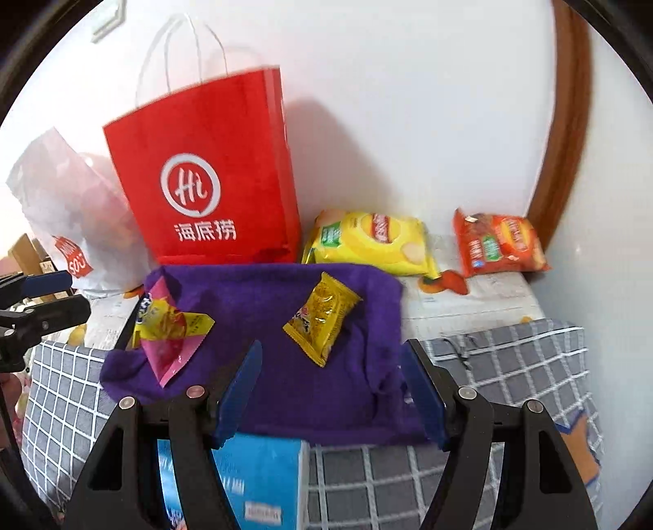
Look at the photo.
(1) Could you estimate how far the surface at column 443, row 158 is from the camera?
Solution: About 34.2 centimetres
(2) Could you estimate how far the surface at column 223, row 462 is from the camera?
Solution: About 13.3 centimetres
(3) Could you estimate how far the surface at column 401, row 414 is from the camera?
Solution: About 18.1 centimetres
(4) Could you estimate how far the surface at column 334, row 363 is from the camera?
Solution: About 25.2 centimetres
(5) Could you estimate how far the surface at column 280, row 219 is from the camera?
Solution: About 27.9 centimetres
